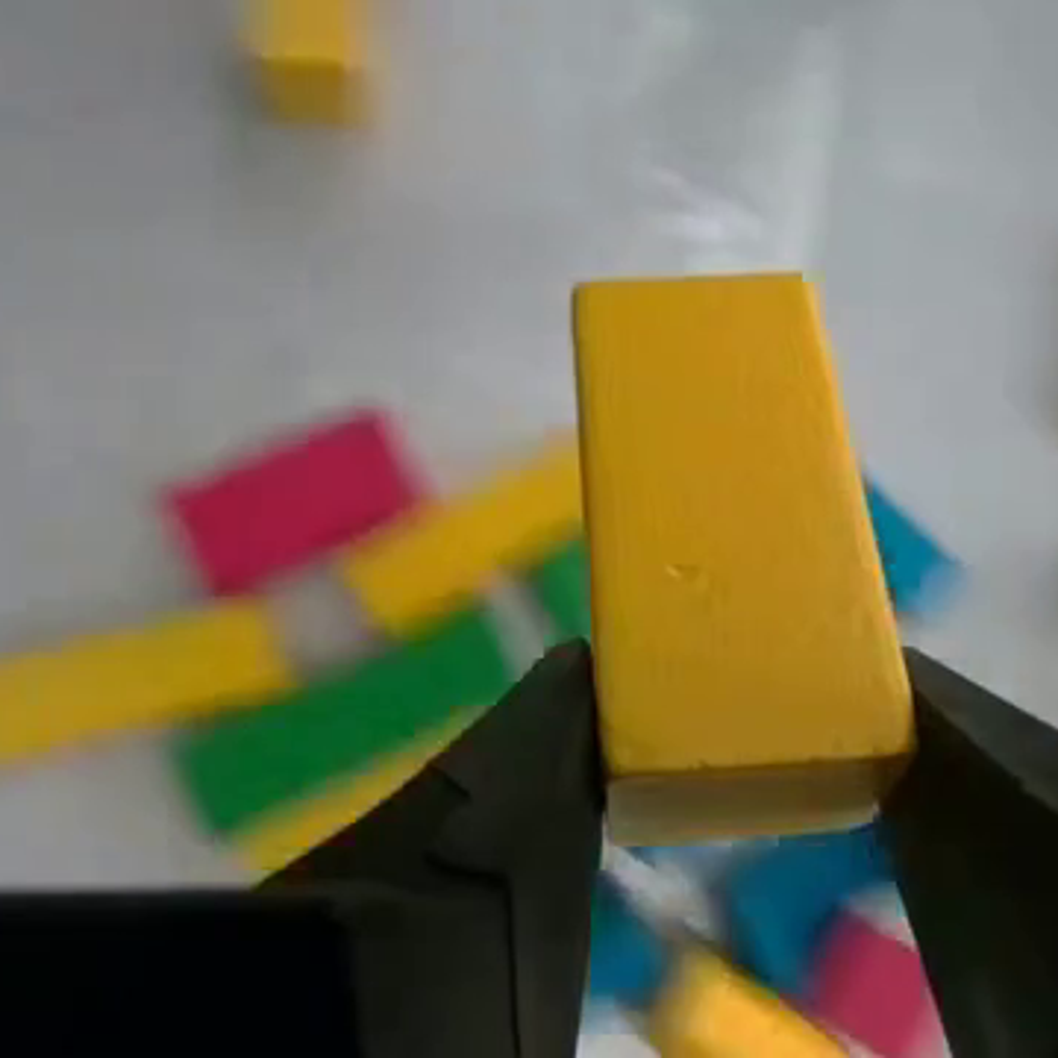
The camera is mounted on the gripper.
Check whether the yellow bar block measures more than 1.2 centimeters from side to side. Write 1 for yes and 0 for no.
1

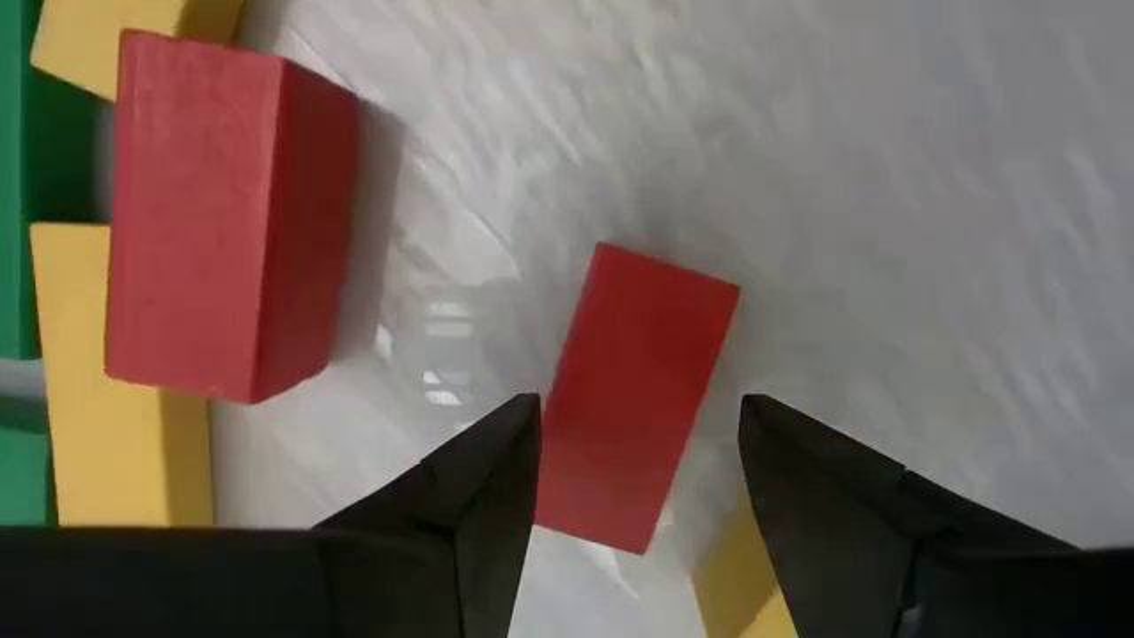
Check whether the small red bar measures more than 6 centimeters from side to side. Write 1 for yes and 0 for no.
0

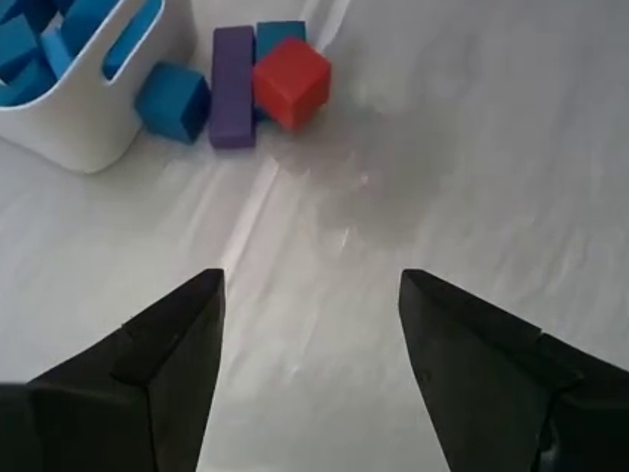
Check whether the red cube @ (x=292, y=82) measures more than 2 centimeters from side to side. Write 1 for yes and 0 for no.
1

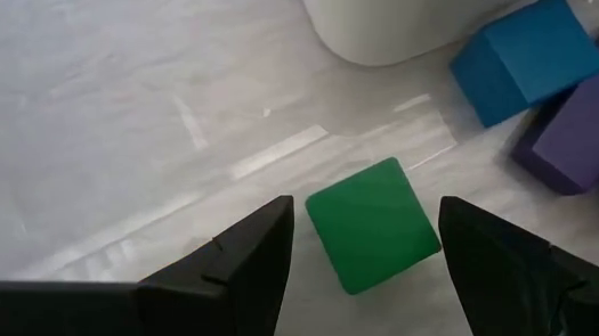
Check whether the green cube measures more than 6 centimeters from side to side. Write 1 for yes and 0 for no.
0

